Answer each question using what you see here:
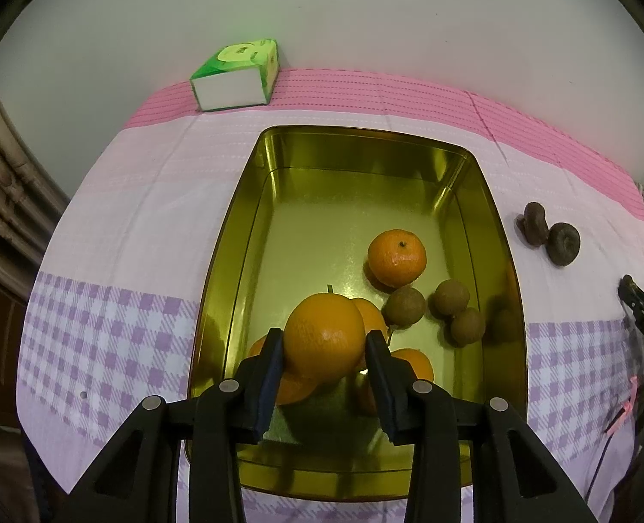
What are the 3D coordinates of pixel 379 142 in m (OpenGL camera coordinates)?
(0.046, 0.096, -0.194)

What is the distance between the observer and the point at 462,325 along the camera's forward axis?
0.148 metres

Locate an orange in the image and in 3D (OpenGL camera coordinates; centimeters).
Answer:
(325, 338), at (0.1, -3.0, -10.1)

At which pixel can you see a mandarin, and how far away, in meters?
(397, 257), 0.157 meters

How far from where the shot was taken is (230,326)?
0.159m

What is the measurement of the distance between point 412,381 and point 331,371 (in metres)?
0.034

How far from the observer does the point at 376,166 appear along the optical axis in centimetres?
21.8

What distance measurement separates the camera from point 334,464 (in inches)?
4.83

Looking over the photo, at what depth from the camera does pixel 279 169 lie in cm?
22.6

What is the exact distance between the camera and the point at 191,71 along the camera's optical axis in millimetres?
338

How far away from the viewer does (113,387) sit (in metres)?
0.136

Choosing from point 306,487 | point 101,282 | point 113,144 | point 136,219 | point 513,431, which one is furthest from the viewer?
point 113,144

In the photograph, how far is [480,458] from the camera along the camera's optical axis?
0.049 metres

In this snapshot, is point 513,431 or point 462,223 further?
point 462,223

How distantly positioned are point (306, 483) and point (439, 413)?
11.3 cm

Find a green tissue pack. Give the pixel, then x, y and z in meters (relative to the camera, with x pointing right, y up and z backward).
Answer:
(237, 73), at (-0.102, 0.227, -0.246)

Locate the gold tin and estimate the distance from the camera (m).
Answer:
(237,242), 0.166 m

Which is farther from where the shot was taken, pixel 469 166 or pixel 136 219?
pixel 136 219

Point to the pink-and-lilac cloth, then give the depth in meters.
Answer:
(130, 234), 0.197 meters

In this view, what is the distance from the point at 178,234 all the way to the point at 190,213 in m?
0.022

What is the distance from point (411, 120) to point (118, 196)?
1.158 ft

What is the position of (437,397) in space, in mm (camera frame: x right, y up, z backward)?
(36, -42, -68)
